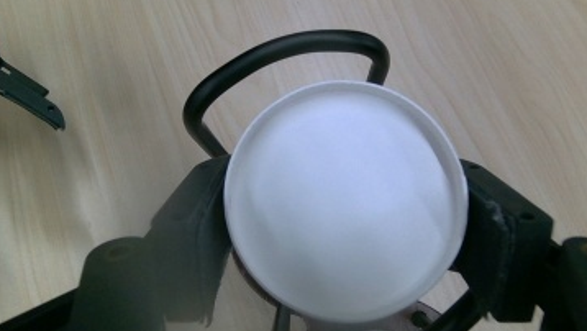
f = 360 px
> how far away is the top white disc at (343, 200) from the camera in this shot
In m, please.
0.080 metres.
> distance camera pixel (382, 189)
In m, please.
0.080 metres.
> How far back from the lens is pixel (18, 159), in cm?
23.5 centimetres.
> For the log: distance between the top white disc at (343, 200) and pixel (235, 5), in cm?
21.6 centimetres.
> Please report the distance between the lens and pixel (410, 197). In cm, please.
7.9 centimetres.
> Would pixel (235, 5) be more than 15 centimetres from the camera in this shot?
Yes.
